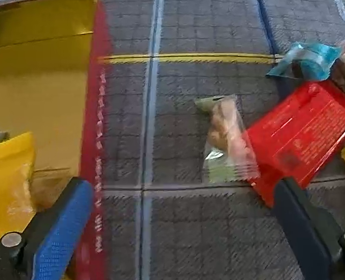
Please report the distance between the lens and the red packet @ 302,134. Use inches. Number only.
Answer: 7
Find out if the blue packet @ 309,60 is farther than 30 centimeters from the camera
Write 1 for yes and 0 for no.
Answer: 0
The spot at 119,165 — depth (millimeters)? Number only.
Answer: 186
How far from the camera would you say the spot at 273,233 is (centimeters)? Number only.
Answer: 16
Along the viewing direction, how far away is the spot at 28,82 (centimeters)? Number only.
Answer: 21
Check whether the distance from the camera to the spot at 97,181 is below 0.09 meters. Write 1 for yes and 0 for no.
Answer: 0
